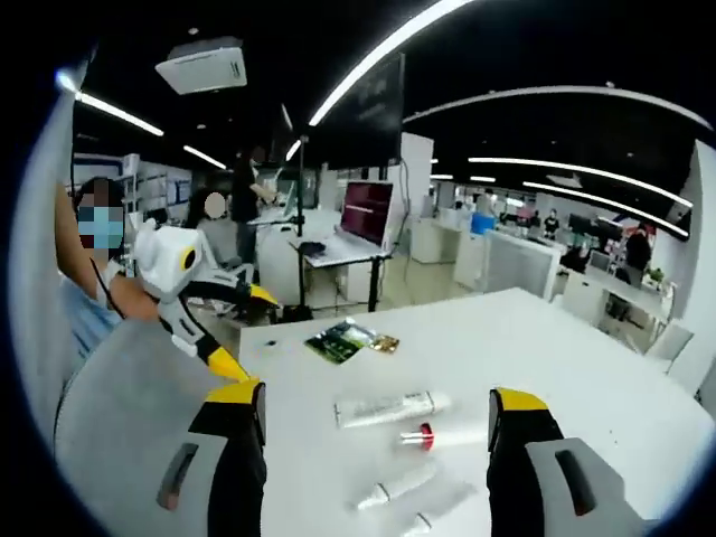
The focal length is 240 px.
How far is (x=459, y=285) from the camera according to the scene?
310.5 centimetres

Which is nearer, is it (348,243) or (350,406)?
(350,406)

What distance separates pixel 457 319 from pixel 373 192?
0.513 m

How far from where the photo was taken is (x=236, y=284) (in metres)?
0.270

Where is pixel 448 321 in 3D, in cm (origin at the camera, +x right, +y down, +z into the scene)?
(21.8, 12.1, 66.1)

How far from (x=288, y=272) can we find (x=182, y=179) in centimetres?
461.4

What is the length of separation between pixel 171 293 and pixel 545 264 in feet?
4.217

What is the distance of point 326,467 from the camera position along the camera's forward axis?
0.240 metres

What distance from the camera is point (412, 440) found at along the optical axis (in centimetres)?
27.7

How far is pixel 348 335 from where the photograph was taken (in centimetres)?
55.1

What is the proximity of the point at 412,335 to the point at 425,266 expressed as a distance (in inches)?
129.24

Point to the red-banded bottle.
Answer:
(439, 434)

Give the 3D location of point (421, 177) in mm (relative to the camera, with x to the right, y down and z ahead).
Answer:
(986, -2118, 4482)

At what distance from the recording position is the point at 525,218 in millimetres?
4625

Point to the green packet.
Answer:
[339, 340]

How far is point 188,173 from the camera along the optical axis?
371.5cm

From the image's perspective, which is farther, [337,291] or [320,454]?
[337,291]

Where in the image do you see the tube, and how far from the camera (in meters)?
[384, 410], 0.340 meters

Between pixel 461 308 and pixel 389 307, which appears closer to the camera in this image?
pixel 461 308

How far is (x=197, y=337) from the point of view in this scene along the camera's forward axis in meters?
0.190
